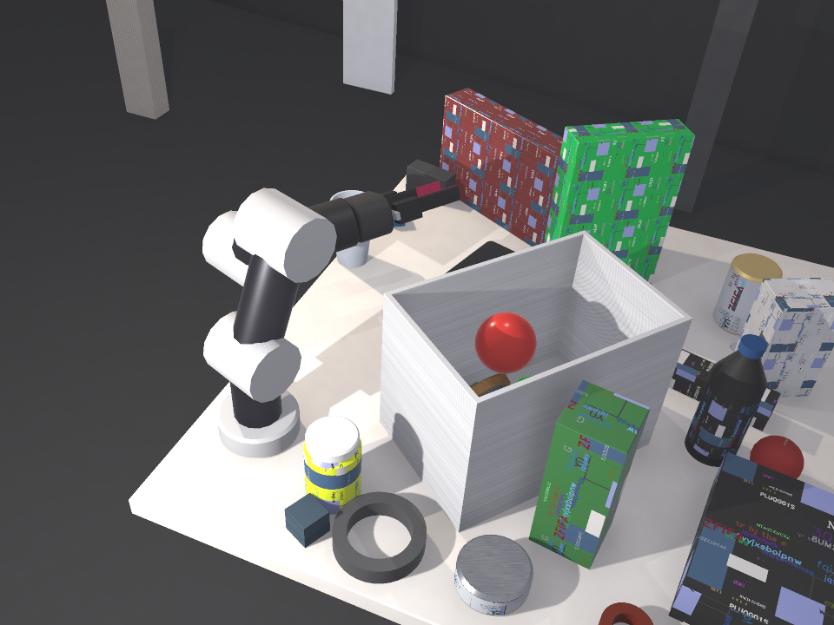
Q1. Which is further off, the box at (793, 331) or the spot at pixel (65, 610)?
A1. My answer is the spot at pixel (65, 610).

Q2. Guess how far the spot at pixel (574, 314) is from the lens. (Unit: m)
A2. Its depth is about 1.155 metres.

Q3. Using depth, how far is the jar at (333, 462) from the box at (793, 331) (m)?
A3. Estimated: 0.635 metres.

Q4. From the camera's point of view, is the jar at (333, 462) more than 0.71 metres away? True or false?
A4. True.

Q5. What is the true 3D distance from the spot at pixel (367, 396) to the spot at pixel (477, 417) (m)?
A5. Close to 0.317 metres.

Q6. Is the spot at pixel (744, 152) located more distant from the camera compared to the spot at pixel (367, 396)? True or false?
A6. True.

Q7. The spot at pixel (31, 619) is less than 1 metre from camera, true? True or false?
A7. False.

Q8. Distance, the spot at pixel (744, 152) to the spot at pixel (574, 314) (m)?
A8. ~2.642 metres

